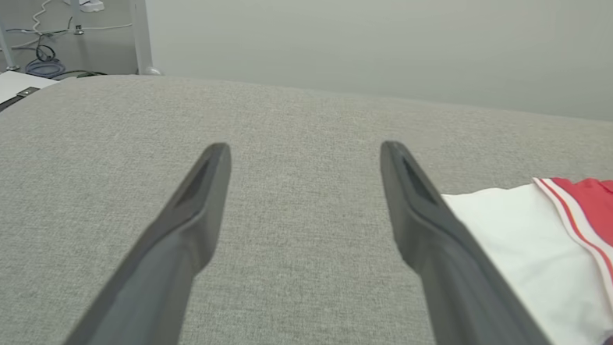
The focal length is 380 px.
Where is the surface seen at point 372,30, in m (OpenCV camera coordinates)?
(0.114, -0.244, 0.636)

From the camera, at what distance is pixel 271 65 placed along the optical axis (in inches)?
27.08

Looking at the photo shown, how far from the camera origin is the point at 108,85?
0.425 metres

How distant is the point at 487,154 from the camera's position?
0.365m

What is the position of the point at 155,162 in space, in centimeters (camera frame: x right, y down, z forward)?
(-12.4, -0.8, 31.1)

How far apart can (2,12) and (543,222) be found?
2.188 m

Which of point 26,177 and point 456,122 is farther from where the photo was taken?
point 456,122

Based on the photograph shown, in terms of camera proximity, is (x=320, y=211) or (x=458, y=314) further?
(x=320, y=211)

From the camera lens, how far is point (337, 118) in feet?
1.294

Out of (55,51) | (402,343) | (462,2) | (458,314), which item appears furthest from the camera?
(55,51)

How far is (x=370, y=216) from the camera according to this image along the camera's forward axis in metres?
0.284

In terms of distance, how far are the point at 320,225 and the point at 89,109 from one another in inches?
10.66

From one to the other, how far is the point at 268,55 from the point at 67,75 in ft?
2.802

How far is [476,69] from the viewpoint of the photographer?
0.667 meters

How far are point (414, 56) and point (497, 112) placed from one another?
243 mm

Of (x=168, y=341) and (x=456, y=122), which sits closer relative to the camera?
(x=168, y=341)

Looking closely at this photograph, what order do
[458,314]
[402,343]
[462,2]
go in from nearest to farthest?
[458,314]
[402,343]
[462,2]

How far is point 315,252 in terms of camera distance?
0.256 m

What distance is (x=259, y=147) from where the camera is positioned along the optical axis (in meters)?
0.337

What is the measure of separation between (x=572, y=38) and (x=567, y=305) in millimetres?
577

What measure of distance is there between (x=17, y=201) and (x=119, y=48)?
4.374 feet

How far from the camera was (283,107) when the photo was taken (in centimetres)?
40.5

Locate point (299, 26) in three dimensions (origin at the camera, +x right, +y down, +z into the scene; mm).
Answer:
(-10, -255, 638)
